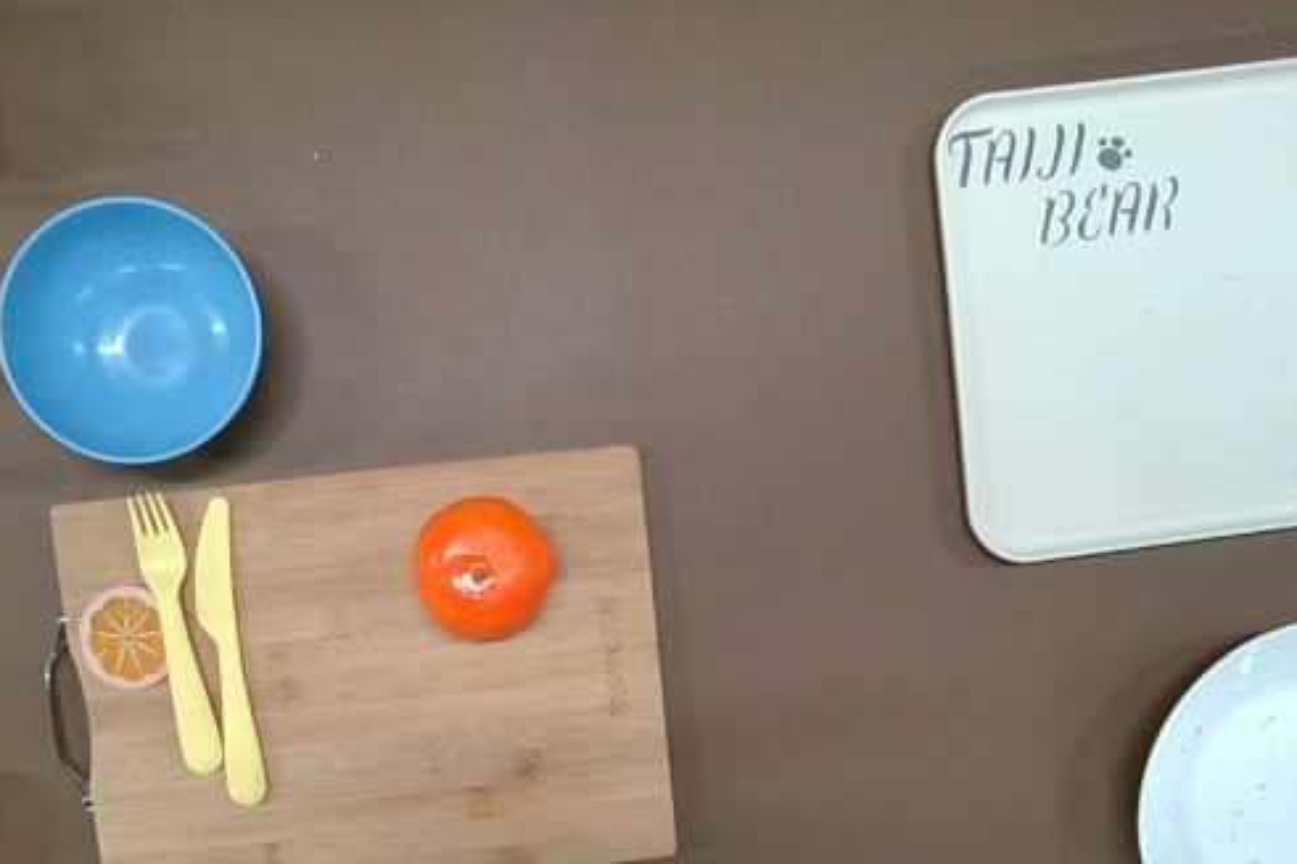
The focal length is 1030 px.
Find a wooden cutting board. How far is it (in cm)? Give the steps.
Location: (431, 754)
Edges: (87, 709), (655, 652)
Span in the image = sqrt((655 - 87)^2 + (709 - 652)^2) = 571 px
True span ≈ 32.0 cm
Distance from the camera = focal length * true span / span in the image = 1030 * 32.0 / 571 = 57.7 cm
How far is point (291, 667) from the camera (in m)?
0.572
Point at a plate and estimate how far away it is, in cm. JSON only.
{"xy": [1266, 793], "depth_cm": 61.4}
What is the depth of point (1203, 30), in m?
0.577
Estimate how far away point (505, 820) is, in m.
0.586
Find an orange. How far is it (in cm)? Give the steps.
Location: (484, 561)
Edges: (484, 498), (484, 638)
Span in the image = 638 - 498 = 140 px
True span ≈ 7.2 cm
Distance from the camera = focal length * true span / span in the image = 1030 * 7.2 / 140 = 53.0 cm
